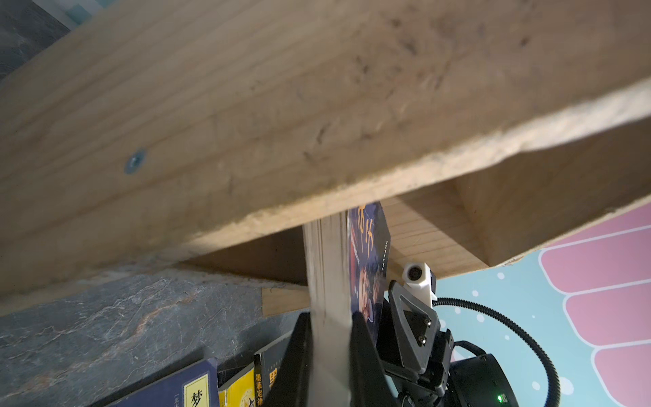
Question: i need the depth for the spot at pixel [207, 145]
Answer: Around 0.071m.

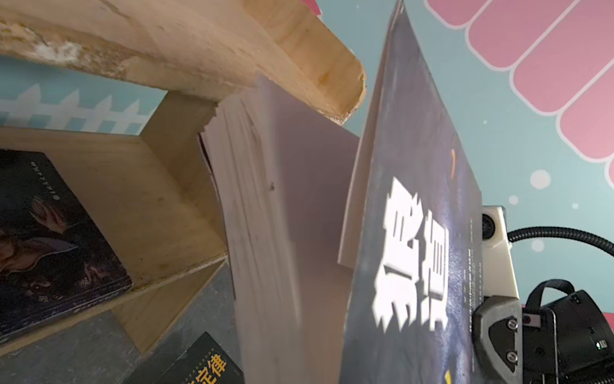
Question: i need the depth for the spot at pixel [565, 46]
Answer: Around 0.603m.

